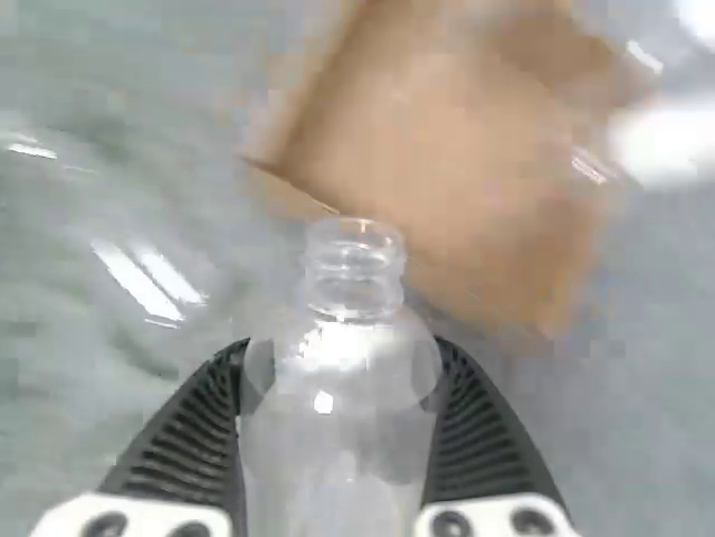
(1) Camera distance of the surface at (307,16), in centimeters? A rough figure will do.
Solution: 28
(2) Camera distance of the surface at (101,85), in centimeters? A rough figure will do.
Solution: 24
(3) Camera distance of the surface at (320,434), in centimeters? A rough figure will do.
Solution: 10
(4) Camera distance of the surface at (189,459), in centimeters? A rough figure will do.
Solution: 9
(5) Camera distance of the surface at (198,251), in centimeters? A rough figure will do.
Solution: 25
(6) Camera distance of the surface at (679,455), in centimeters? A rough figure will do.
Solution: 30
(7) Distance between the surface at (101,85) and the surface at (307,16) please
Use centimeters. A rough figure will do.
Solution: 11
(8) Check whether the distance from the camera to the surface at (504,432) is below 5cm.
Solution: No
